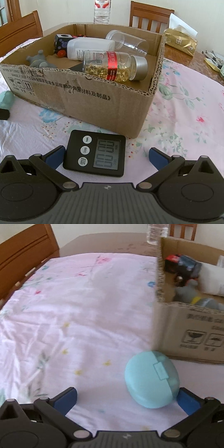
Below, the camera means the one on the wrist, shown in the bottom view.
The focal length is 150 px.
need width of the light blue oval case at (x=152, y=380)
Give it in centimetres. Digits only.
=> 4.8
